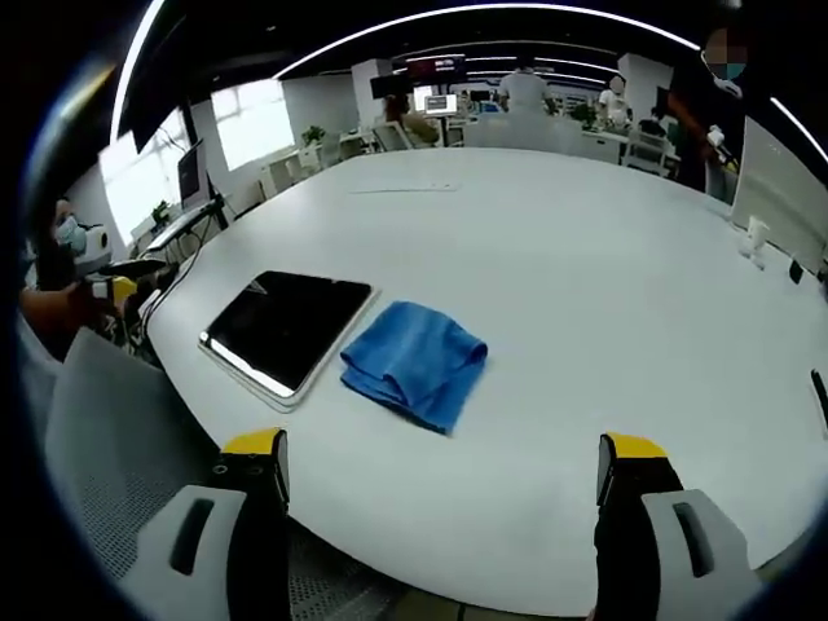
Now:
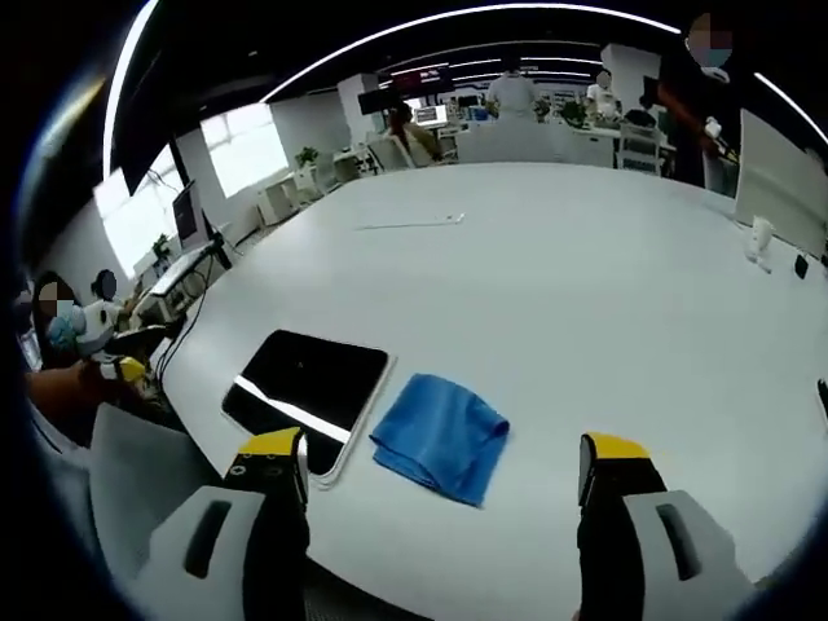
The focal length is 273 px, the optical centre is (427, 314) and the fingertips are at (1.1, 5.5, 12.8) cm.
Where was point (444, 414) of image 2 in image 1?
[419, 336]
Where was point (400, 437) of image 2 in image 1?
[370, 357]
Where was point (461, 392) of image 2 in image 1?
[439, 318]
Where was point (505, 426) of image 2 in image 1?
[483, 349]
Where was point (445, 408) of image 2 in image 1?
[421, 331]
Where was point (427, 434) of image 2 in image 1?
[399, 353]
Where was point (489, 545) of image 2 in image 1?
[459, 483]
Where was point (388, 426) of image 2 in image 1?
[360, 346]
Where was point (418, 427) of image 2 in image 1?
[390, 348]
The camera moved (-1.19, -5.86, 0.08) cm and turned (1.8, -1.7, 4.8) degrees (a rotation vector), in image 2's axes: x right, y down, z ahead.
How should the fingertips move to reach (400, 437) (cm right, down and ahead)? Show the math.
Same point in image 1: (370, 357)
Lens distortion: too large to triangulate
Depth by eye ≈ 20.7 cm
Right of the camera ≈ -2.2 cm
Down from the camera ≈ 10.1 cm
From the fingertips = (right, down, depth) - fingertips = (-2.2, 10.1, 20.7) - (1.1, 5.5, 12.8) = (-3.3, 4.6, 7.9) cm
Between the fingers? no
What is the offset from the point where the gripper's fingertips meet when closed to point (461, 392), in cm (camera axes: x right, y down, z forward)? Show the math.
Same point in image 1: (439, 318)
Lens distortion: small
With the camera's turn undone = (439, 318) rotated by (-1.8, 1.7, -4.8) degrees = (448, 325)
Disparity in y = 325 - 392 = -67 px
Pixels from centre = 325 - 314 = 11 px
Depth = (focal length · move down - pixels from centre · move ahead) / disparity = (273 · (-5.86) - 11 · 0.08) / (-67) = (-1599.78 - 0.88) / (-67) = -1600.66 / (-67) = 23.9 cm
Right of the camera ≈ 3.1 cm
Down from the camera ≈ 7.1 cm
From the fingertips = (right, down, depth) - fingertips = (3.1, 7.1, 23.9) - (1.1, 5.5, 12.8) = (2.0, 1.6, 11.1) cm
Between the fingers? no
